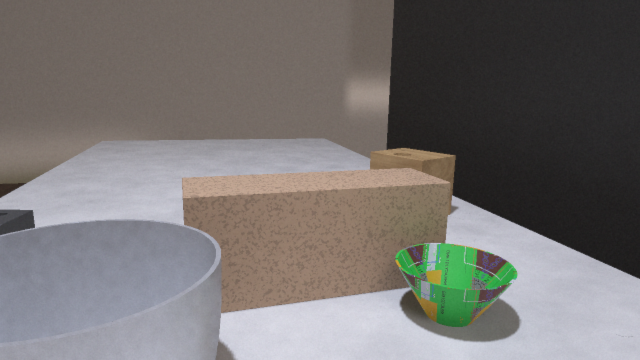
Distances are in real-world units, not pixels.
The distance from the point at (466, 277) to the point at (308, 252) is 4.9 in.
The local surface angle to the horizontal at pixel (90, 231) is 90°.
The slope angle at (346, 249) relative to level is 90°.
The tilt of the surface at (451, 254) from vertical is 30°.
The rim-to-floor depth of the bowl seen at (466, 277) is 1.4 in.
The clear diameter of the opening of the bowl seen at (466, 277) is 3.2 in.
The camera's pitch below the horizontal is 12°.
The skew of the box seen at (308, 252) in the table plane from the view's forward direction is 72°.
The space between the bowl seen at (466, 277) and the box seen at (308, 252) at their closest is 0.2 in.
